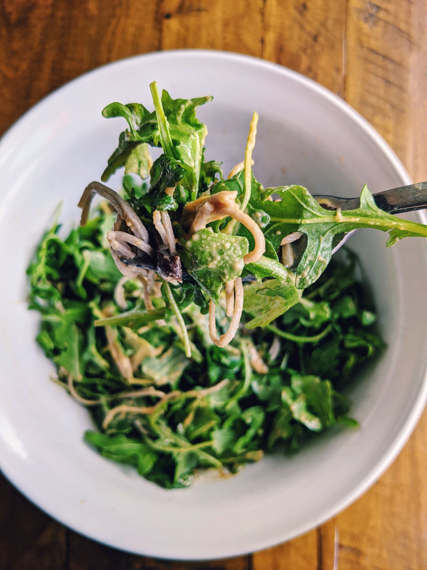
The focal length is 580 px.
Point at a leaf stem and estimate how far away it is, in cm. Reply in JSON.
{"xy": [249, 161], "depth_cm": 21.0}
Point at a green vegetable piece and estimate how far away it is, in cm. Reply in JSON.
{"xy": [186, 134], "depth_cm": 21.5}
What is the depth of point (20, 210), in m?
0.289
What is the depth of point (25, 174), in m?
0.284
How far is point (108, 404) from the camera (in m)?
0.320
